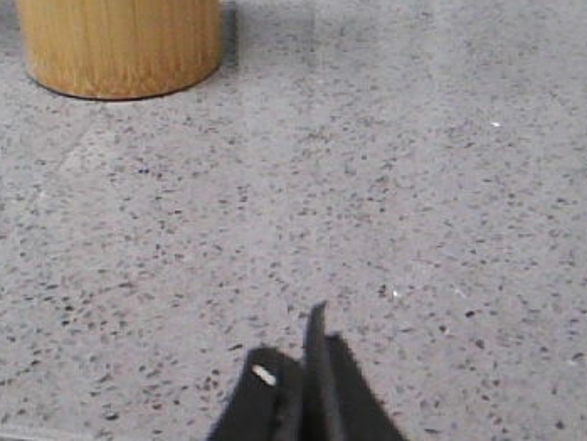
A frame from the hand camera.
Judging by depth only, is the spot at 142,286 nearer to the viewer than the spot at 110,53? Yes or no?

Yes

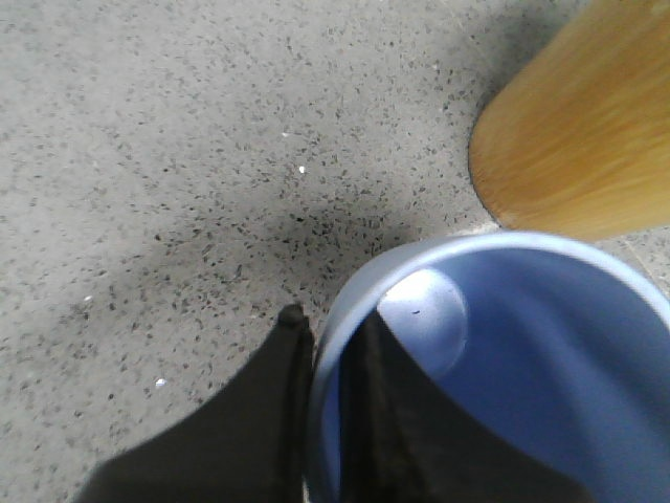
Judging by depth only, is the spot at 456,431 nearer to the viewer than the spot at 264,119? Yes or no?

Yes

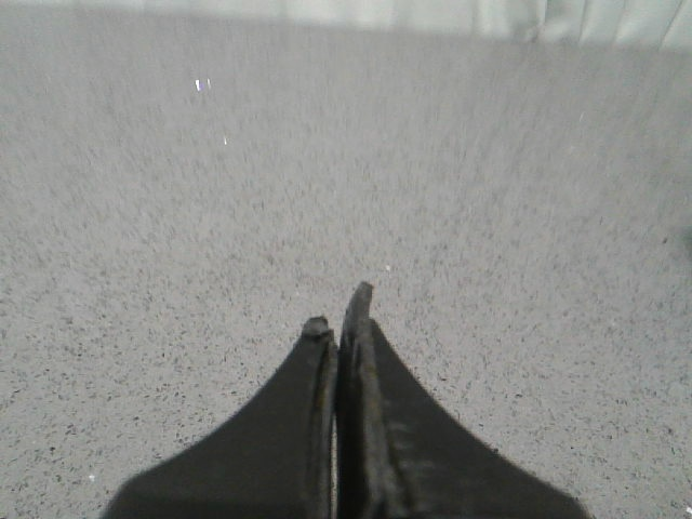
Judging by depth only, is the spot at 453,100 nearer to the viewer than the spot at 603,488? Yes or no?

No

